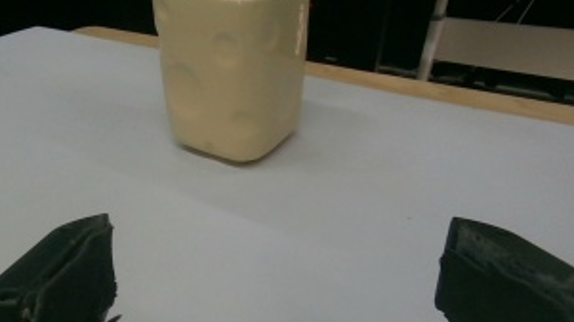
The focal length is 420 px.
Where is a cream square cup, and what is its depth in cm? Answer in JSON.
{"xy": [233, 37], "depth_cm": 23.6}
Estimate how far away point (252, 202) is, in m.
0.263
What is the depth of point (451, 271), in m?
0.089
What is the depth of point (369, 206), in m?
0.256
